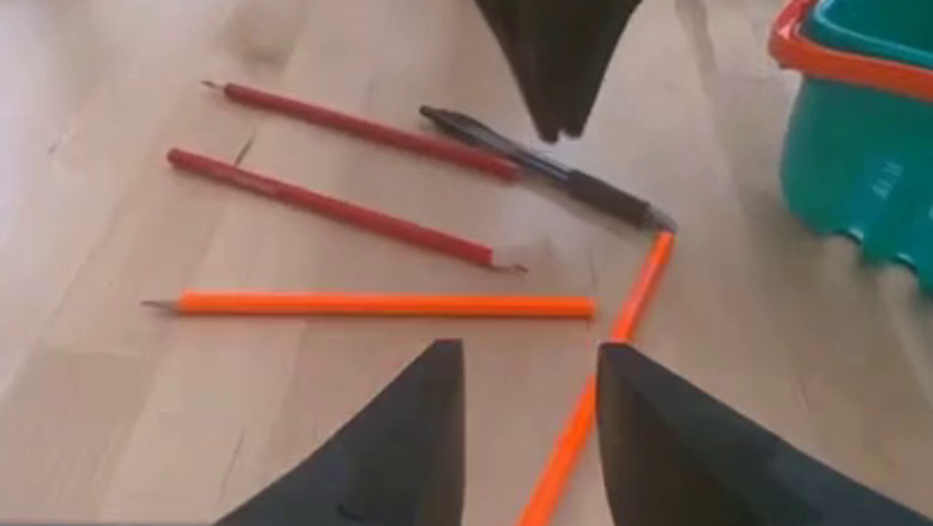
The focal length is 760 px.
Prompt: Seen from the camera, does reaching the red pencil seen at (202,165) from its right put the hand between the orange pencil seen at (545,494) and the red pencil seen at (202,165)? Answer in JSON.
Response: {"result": "yes"}

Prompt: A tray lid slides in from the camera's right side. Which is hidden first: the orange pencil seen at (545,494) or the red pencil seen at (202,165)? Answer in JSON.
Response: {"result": "the orange pencil"}

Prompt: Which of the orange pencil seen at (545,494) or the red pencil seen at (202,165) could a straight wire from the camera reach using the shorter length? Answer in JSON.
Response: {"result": "the orange pencil"}

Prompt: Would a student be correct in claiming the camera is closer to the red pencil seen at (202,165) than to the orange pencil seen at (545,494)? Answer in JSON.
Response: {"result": "no"}

